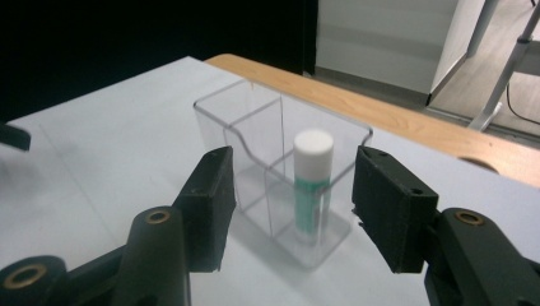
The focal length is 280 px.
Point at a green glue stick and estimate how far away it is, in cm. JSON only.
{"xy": [313, 140], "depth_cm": 17.5}
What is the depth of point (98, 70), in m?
0.83
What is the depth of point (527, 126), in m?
1.37
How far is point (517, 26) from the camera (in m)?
2.52
